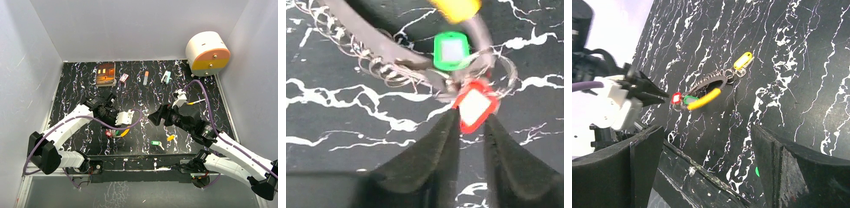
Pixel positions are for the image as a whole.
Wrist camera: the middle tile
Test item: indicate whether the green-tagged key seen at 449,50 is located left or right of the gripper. left
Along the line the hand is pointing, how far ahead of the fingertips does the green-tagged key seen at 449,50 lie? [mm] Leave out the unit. 66
